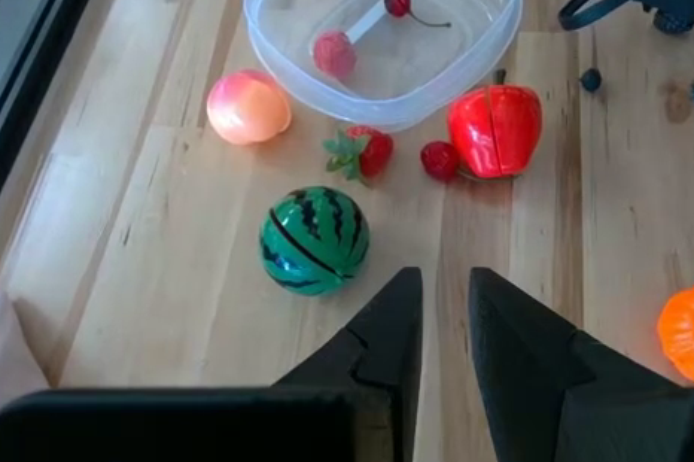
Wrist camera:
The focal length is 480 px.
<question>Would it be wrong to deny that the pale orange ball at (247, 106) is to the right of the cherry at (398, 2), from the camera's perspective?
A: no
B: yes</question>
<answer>A</answer>
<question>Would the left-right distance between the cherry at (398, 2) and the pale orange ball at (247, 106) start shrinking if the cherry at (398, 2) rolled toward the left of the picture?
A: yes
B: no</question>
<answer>A</answer>
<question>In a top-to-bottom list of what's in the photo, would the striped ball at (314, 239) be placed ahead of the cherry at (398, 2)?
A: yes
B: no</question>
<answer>B</answer>
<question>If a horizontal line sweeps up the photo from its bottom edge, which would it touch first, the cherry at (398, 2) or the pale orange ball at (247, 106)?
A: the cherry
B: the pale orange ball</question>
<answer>B</answer>
